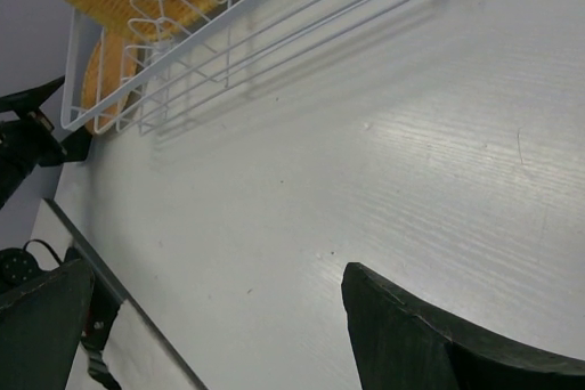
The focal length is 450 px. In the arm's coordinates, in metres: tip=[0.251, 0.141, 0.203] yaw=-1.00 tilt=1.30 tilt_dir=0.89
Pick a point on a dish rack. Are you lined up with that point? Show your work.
Dish rack: pixel (279, 14)
Where the gripper would land if it went straight down: (460, 302)
Offset right in the picture: about -0.125 m
Offset up in the picture: about 0.277 m
Picture right, in the arm's axes = (cos(yaw), sin(yaw)) = (cos(-1.00), sin(-1.00)) = (0.540, -0.841)
Picture up, in the arm's axes = (-sin(yaw), cos(yaw)) = (0.841, 0.540)
Move = offset right * picture right + offset up * picture up = -0.125 * (0.540, -0.841) + 0.277 * (0.841, 0.540) = (0.165, 0.255) m
New position = tip + move = (0.251, 0.141) + (0.165, 0.255) = (0.416, 0.396) m
Distance to move = sqrt(0.165^2 + 0.255^2) = 0.304 m
Lined up (within 0.02 m)? 0.304 >= 0.02, so no
